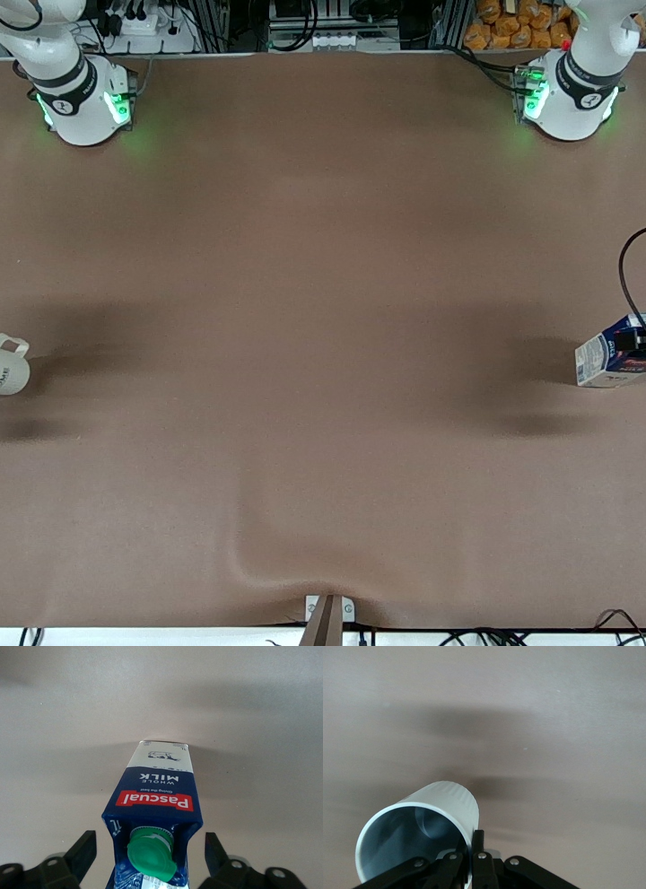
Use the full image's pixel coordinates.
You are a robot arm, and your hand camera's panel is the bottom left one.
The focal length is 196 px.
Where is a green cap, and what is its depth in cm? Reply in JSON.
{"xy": [151, 853], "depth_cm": 12.4}
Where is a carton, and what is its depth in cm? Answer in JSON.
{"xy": [157, 793], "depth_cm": 15.9}
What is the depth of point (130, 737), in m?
0.30
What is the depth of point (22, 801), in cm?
35.9
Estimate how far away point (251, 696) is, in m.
0.27
